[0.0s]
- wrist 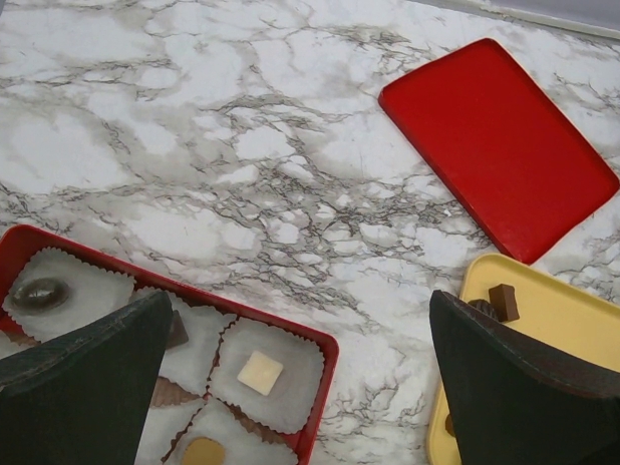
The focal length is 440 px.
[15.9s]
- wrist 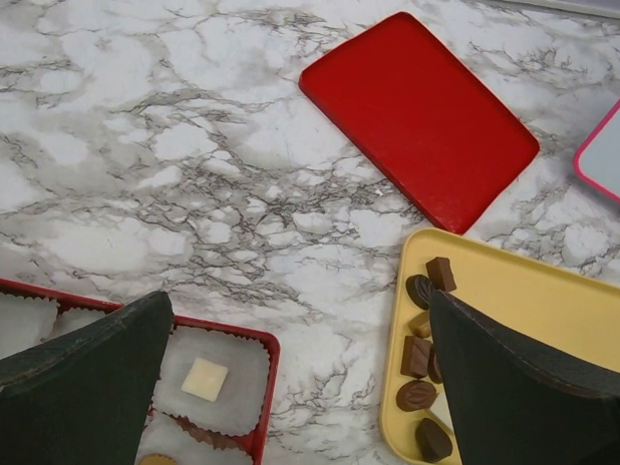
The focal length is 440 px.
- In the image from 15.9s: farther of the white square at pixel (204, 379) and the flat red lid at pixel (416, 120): The flat red lid.
